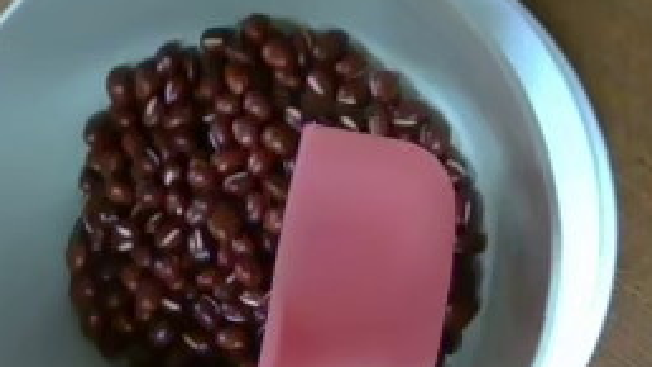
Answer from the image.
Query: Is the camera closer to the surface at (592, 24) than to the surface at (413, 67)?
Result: no
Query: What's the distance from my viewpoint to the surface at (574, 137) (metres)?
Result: 0.178 m
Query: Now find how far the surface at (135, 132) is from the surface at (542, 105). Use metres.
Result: 0.090 m
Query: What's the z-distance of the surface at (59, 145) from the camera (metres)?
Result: 0.184 m
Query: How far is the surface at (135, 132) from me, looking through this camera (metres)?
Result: 0.187 m
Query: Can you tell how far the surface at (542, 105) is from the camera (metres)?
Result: 0.176 m
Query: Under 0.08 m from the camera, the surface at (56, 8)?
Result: no
